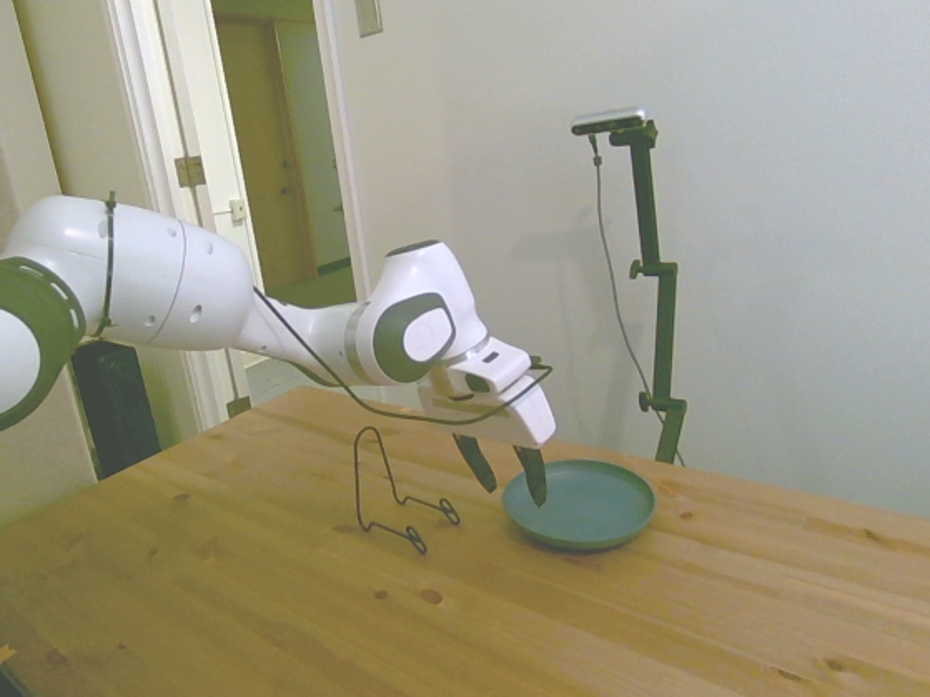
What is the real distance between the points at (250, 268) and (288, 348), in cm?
16.8
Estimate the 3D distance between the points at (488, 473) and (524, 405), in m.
0.186
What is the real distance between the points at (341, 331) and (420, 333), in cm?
8.8
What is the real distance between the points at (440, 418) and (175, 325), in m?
0.428
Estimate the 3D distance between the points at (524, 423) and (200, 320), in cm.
37.0
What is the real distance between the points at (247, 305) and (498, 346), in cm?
31.9
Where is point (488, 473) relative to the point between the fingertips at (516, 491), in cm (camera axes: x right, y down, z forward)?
-3.2, -1.7, 2.6
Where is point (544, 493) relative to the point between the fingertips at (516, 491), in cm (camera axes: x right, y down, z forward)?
2.7, -0.9, -4.1
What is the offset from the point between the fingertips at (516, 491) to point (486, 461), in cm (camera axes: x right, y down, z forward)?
-3.5, -3.2, 2.5
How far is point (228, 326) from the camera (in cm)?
54.3
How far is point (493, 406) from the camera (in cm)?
75.4
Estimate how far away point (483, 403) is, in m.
0.766
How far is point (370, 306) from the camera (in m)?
0.688
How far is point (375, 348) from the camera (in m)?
0.659
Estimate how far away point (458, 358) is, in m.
0.739
